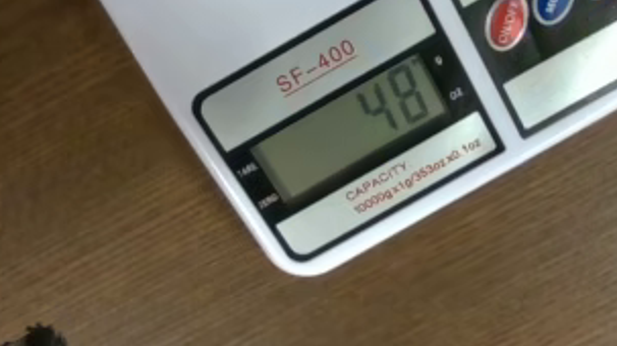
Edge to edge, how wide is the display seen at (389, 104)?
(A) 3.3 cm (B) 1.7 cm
(B)
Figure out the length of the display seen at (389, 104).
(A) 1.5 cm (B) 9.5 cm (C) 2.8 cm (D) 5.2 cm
(D)
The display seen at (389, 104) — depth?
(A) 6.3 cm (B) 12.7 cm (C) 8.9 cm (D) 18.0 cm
(D)
